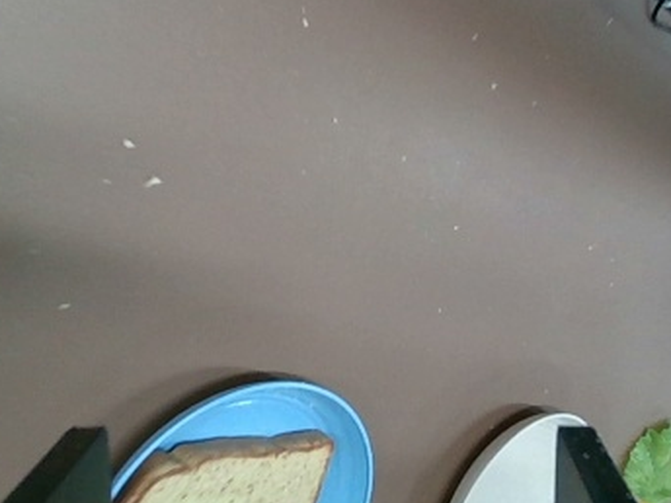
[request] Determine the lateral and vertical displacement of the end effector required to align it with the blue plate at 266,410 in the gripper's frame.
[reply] It's 6.2 cm to the left and 12.0 cm down in the gripper's frame.
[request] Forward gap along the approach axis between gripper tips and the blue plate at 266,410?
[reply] I'd say 29.1 cm.
